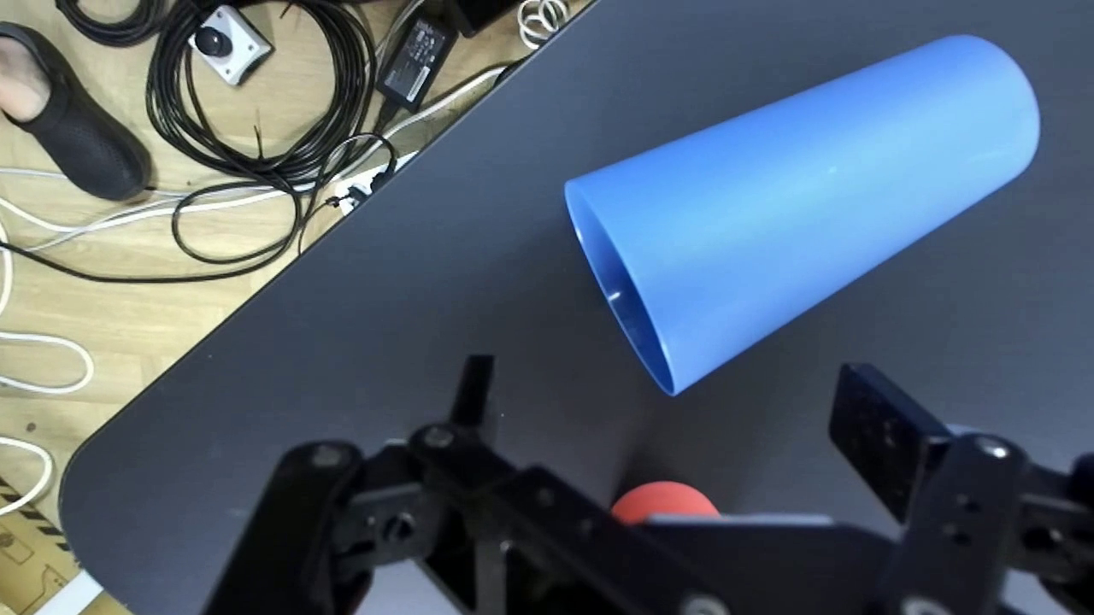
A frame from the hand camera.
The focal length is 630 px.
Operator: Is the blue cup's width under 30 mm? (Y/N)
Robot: N
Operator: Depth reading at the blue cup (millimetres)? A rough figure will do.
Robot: It's about 207 mm away.
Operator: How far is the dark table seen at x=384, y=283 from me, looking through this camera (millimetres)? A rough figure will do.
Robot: It's 278 mm away.
